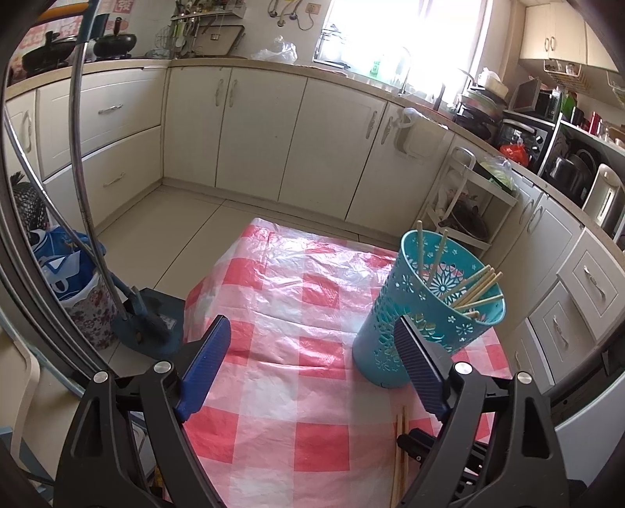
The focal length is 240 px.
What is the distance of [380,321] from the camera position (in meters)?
0.226

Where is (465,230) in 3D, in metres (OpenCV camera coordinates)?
(0.732, -0.111, 0.972)

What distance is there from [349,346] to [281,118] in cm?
103.7

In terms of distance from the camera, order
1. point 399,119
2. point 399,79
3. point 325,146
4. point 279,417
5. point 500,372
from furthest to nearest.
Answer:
point 399,79 > point 325,146 > point 399,119 > point 500,372 > point 279,417

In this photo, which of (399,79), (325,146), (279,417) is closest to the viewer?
(279,417)

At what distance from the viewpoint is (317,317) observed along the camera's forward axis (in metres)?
0.314

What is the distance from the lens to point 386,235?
1.321 m

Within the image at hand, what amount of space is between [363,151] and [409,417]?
3.528 ft

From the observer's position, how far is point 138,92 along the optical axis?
0.700 m

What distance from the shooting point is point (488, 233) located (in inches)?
39.92

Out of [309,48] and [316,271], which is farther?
[309,48]

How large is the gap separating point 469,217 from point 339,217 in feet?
2.307

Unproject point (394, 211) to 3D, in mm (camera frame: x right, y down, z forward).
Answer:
(445, -227, 1219)

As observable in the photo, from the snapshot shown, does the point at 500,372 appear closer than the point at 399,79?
Yes

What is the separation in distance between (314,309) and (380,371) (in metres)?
0.124

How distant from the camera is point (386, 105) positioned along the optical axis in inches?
35.28

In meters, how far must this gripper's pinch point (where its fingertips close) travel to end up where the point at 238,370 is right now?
0.151

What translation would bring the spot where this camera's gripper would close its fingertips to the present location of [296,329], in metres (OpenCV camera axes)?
(-0.017, 0.059, 0.159)

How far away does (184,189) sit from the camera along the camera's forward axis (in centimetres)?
126.7

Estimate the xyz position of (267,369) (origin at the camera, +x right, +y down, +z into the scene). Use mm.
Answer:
(-47, 125, 237)

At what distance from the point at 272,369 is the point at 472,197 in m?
1.267

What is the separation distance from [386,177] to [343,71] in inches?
32.91

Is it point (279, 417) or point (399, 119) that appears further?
point (399, 119)

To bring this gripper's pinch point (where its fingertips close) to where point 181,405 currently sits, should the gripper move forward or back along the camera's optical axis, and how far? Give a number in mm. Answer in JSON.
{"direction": "back", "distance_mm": 74}

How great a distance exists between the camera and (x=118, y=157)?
769 millimetres

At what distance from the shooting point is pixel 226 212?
1200 millimetres

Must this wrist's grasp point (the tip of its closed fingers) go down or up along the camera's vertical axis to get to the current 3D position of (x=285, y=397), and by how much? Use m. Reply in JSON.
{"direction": "down", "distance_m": 0.114}
